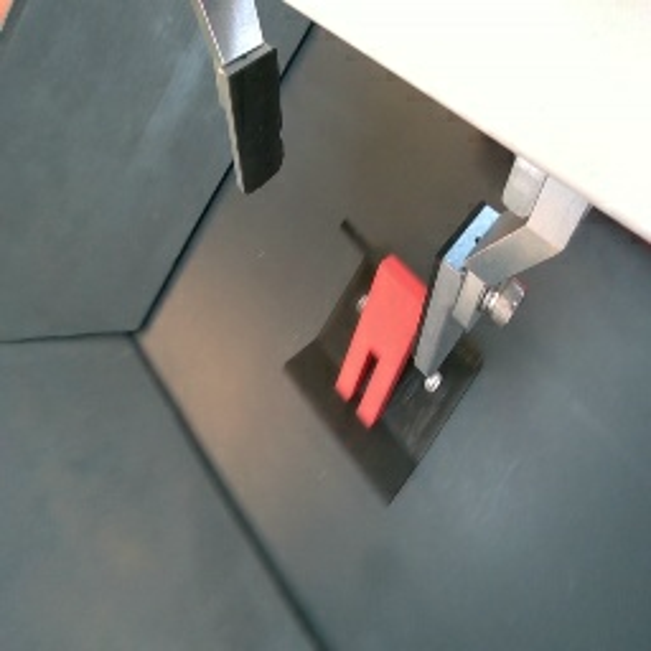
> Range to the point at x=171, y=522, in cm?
Approx. 36.2 centimeters
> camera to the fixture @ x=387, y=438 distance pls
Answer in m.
Approx. 0.323 meters
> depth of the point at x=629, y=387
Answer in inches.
Approx. 10.8 inches
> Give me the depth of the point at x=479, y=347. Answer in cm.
Approx. 31.5 centimeters
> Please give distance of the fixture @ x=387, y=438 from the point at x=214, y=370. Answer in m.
Approx. 0.188 meters
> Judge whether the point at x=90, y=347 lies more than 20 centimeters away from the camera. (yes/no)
Yes
